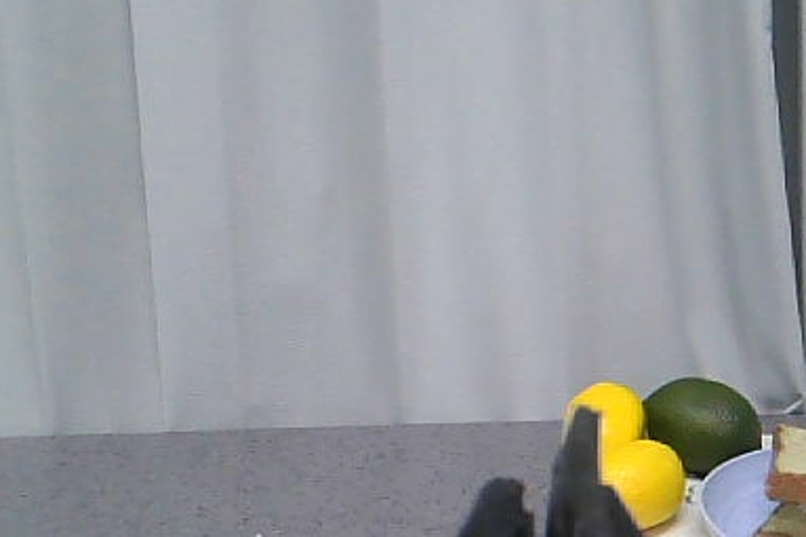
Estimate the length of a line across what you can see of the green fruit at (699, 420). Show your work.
Physical span ≈ 6.8 cm
Endpoints: (680, 379), (720, 463)
Span in the image = sqrt((720 - 680)^2 + (463 - 379)^2) = 93 px
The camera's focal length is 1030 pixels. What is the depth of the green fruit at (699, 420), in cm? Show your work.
Distance = focal length * physical span / span in the image = 1030 * 6.8 / 93 = 75.3 cm
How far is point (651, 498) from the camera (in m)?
0.653
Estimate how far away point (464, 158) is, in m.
0.796
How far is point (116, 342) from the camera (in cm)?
79.9
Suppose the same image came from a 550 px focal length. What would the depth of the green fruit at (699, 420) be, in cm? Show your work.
Distance = focal length * physical span / span in the image = 550 * 6.8 / 93 = 40.2 cm
